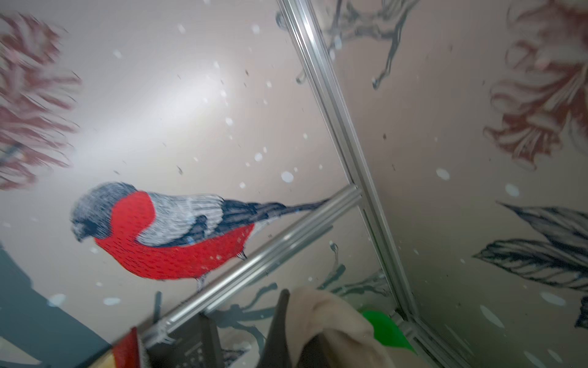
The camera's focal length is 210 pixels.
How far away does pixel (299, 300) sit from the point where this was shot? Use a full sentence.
Measured from the camera, pixel (299, 300) is 8.3 cm away.
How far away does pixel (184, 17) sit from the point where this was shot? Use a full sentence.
Measured from the camera, pixel (184, 17) is 32.5 cm away.
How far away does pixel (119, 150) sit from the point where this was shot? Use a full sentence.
Measured from the camera, pixel (119, 150) is 33.7 cm away.
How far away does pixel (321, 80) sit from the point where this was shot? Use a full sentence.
Measured from the camera, pixel (321, 80) is 38.8 cm away.
